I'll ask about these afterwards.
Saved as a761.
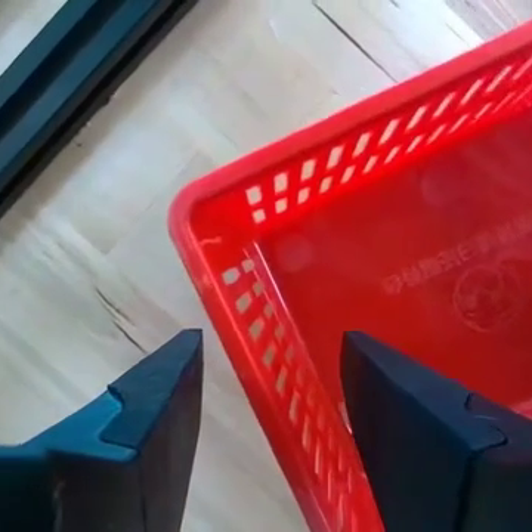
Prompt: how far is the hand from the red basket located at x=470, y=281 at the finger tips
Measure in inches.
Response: 3 in

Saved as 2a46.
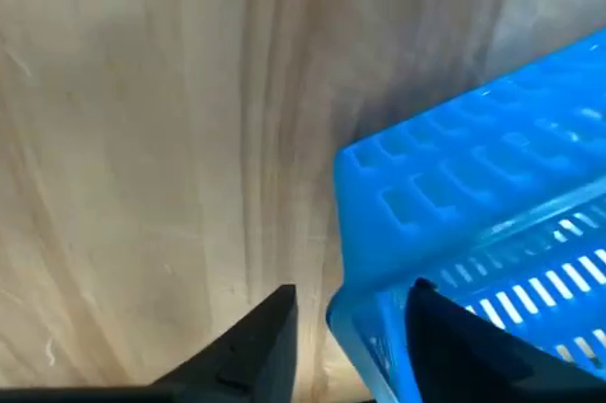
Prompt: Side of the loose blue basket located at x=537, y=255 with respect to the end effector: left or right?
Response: Right

